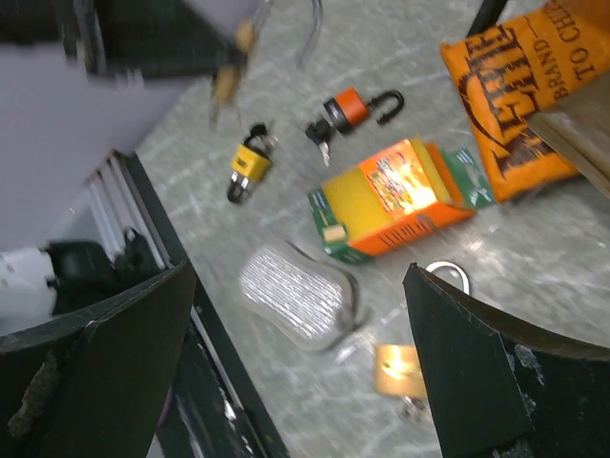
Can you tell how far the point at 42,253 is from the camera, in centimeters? The camera is 42.3 centimeters from the point at 42,253.
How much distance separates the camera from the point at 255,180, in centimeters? It's 50.2 centimeters away.
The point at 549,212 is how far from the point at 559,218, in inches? About 0.4 inches.
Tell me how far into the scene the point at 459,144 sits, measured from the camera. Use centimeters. Its depth is about 39.2 centimeters.
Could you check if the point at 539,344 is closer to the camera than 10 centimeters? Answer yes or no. yes
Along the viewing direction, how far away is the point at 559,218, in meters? The point at 559,218 sits about 0.333 meters away.
